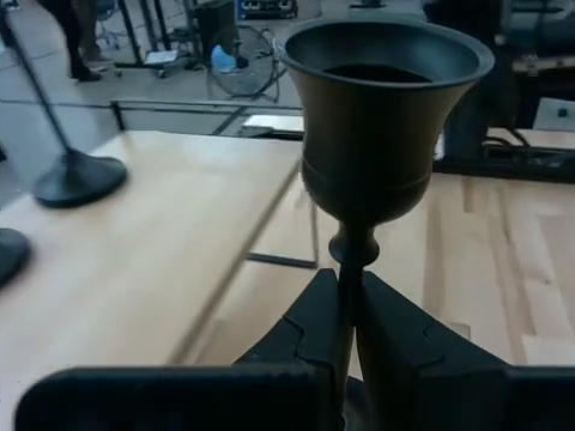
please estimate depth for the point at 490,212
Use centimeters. 51.0 cm
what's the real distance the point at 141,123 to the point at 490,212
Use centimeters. 290.1 cm
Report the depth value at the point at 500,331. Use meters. 0.357 m
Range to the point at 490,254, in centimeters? 44.5 cm
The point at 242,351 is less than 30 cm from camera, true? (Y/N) N
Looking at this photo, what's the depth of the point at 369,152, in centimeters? 7.5 cm
